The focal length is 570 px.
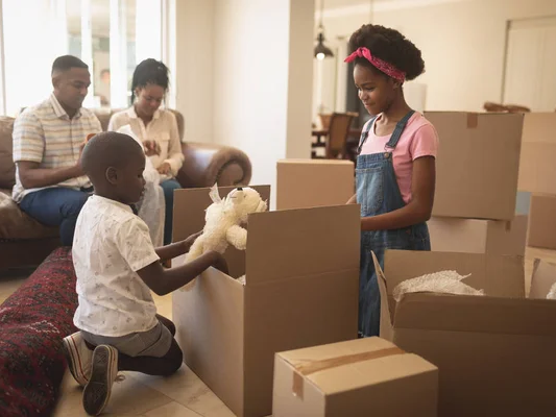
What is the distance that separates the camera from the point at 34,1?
155 inches

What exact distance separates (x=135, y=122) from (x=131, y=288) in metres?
1.65

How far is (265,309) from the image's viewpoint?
1450 mm

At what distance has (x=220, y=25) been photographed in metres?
4.57

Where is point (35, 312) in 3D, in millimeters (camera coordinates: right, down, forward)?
(-739, 317, 1756)

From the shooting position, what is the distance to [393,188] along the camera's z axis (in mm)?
1721

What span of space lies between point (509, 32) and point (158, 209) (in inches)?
236

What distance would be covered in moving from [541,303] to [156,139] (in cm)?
235

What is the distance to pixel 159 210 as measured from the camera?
2803 mm

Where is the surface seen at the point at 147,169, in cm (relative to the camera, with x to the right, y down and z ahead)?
(-63, -19, 279)

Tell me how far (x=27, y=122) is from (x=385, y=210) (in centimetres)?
173

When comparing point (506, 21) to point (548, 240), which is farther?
point (506, 21)

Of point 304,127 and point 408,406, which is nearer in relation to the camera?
point 408,406

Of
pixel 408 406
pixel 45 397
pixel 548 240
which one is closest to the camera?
pixel 408 406

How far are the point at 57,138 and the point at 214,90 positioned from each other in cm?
221

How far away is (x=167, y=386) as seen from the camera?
5.65 feet

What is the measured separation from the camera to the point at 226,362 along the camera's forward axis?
155cm

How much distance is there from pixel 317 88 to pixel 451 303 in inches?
330

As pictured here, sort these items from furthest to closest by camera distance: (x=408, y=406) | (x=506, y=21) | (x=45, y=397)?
(x=506, y=21), (x=45, y=397), (x=408, y=406)

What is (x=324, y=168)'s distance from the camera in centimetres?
221

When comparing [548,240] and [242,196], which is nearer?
[242,196]

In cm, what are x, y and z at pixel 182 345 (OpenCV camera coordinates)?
(-31, 45, 187)

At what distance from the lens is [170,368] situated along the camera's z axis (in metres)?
1.76
